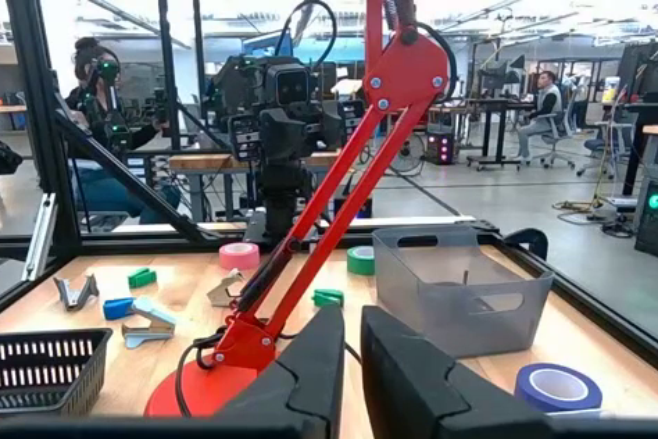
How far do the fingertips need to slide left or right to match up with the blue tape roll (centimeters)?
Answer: 18.6 right
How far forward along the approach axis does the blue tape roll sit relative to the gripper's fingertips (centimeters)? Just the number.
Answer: 20.8
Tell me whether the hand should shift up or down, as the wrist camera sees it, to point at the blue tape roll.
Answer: down
